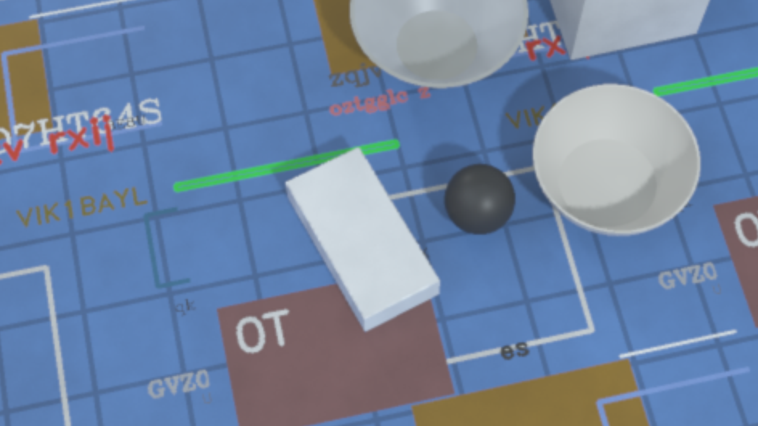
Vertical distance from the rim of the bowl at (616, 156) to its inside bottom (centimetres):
3.1 centimetres
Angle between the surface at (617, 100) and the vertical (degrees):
23°
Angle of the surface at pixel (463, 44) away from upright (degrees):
90°
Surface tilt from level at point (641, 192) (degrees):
0°
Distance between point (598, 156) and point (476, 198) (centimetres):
9.3 centimetres
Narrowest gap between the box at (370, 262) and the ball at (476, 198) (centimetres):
2.4 centimetres
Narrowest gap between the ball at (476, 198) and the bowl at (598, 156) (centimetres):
1.4 centimetres
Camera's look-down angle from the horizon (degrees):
65°
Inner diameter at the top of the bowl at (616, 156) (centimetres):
9.0 centimetres
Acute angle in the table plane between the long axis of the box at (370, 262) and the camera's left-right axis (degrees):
62°
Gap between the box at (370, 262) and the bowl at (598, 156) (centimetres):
7.4 centimetres
